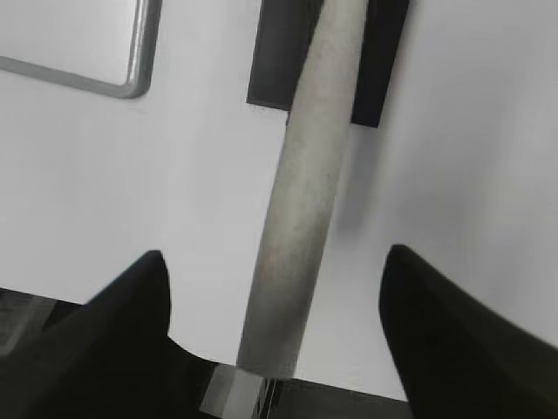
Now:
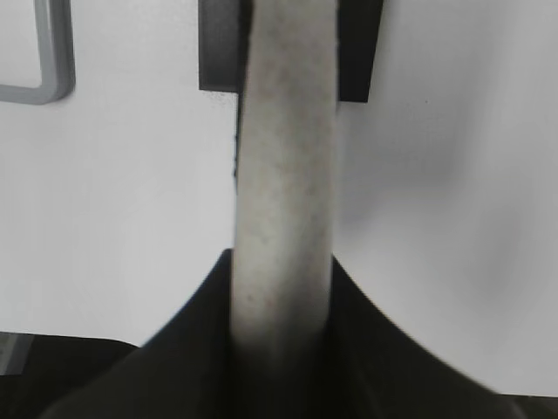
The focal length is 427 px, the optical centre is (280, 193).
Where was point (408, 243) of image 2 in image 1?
hidden
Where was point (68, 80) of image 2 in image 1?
[146, 81]
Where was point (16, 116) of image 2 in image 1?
[98, 105]
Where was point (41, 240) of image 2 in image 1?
[92, 211]
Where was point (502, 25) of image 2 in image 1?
[486, 81]
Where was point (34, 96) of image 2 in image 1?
[117, 91]
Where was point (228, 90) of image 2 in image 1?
[269, 104]
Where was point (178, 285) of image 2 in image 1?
[198, 268]
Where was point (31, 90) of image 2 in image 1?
[117, 87]
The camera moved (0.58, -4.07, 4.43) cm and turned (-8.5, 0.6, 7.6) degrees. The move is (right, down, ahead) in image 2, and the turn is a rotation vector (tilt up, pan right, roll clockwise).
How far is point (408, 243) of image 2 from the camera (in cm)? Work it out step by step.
In image 1: hidden, so can't triangulate
Depth by eye: about 23.9 cm
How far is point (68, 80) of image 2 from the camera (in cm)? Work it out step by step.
In image 1: (146, 81)
Lens distortion: small
Corrected for the turn = (146, 81) rotated by (8.5, -0.6, -7.6) degrees = (116, 30)
Disparity in y = 30 - 80 = -50 px
Pixels from centre = 30 - 193 = -163 px
Depth = (focal length * move down - pixels from centre * move ahead) / disparity = (427 * (-4.07) - (-163) * 4.43) / (-50) = (-1737.89 - (-722.09)) / (-50) = -1015.8 / (-50) = 20.3 cm
